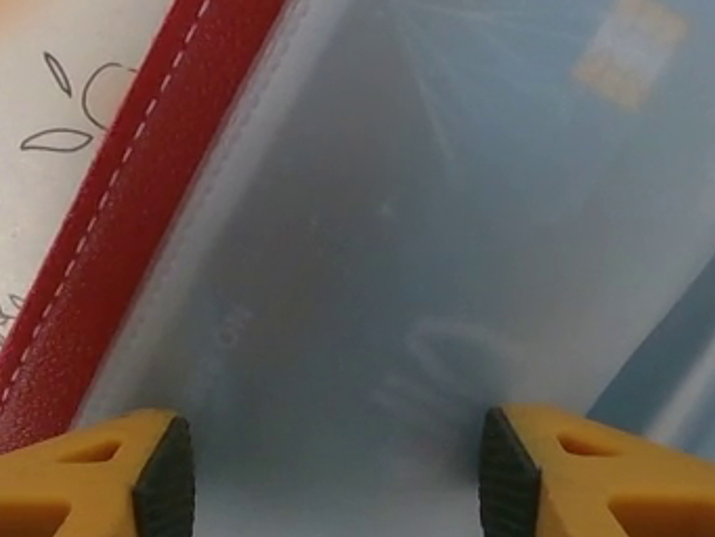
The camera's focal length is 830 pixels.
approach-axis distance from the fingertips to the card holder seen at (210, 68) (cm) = 1.8
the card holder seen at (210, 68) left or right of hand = left
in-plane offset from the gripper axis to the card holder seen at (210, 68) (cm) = left 1.4; up 3.9
